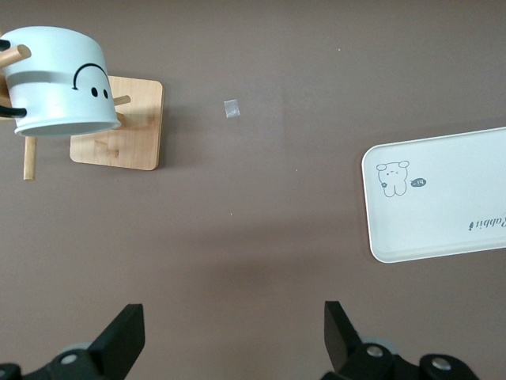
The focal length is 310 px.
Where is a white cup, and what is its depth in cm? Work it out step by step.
Position in the image: (60, 85)
Endpoints: (48, 27), (69, 135)
Span in pixels = √((69 - 48)² + (135 - 27)²) = 110 px
Physical span ≈ 10.7 cm
Distance = focal length × physical span / span in pixels = 310 × 10.7 / 110 = 30.2 cm
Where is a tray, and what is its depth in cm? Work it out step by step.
Position in the image: (435, 190)
Endpoints: (431, 138), (446, 254)
Span in pixels = √((446 - 431)² + (254 - 138)²) = 117 px
Physical span ≈ 21.7 cm
Distance = focal length × physical span / span in pixels = 310 × 21.7 / 117 = 57.5 cm
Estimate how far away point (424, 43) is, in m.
0.533
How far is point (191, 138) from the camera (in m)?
0.556
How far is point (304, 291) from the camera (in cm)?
58.1
